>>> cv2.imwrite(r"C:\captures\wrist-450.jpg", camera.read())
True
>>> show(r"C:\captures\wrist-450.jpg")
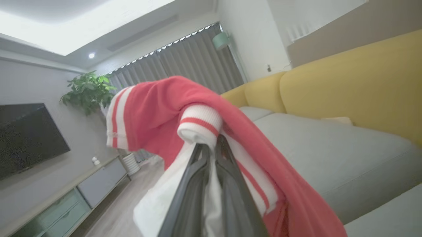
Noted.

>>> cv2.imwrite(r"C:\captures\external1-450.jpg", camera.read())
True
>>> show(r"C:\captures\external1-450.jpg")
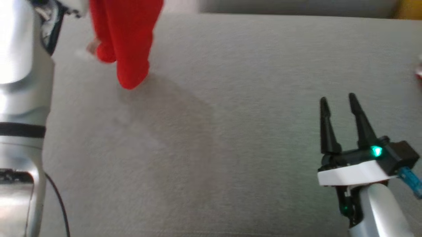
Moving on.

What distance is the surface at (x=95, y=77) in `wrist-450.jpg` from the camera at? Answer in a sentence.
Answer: Looking through the camera, the surface at (x=95, y=77) in `wrist-450.jpg` is about 2.78 metres away.
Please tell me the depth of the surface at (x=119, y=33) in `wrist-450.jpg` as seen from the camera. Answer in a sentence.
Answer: The surface at (x=119, y=33) in `wrist-450.jpg` is at a depth of 2.79 metres.
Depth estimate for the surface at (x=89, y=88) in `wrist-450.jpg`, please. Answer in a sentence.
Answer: The camera is separated from the surface at (x=89, y=88) in `wrist-450.jpg` by 2.58 metres.
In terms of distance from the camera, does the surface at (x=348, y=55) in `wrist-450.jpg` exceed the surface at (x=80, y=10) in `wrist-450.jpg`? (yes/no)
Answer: no
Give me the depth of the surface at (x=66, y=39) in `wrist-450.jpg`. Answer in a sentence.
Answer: The depth of the surface at (x=66, y=39) in `wrist-450.jpg` is 2.39 metres.
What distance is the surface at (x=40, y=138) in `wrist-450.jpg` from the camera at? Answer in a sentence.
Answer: The depth of the surface at (x=40, y=138) in `wrist-450.jpg` is 1.79 metres.
